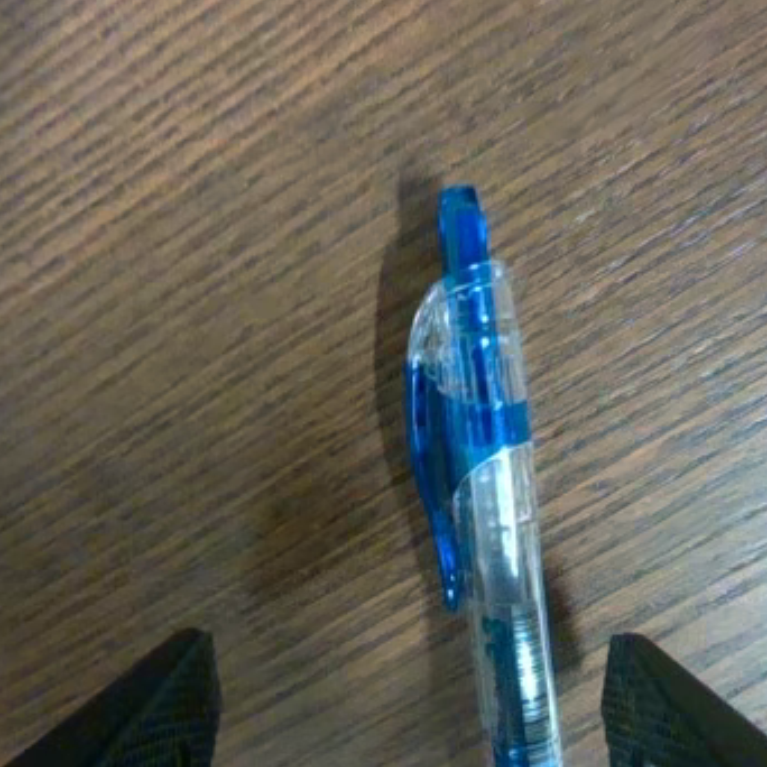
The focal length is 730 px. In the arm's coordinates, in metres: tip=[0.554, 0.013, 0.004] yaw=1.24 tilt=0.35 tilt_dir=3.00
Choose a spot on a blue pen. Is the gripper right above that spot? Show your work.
Blue pen: pixel (467, 398)
Where the gripper would land: (416, 632)
Offset right in the picture ≈ 0.007 m
Offset up in the picture ≈ 0.035 m
Picture right, in the arm's axes = (cos(yaw), sin(yaw)) = (cos(1.24), sin(1.24)) = (0.325, 0.946)
Picture up, in the arm's axes = (-sin(yaw), cos(yaw)) = (-0.946, 0.325)
Move = offset right · picture right + offset up · picture up = 0.007 · (0.325, 0.946) + 0.035 · (-0.946, 0.325) = (-0.031, 0.018) m
New position = tip + move = (0.554, 0.013) + (-0.031, 0.018) = (0.523, 0.031) m
Distance to move = √((-0.031)² + 0.018²) = 0.036 m
Lined up (within 0.02 m)? 0.036 ≥ 0.02, so no
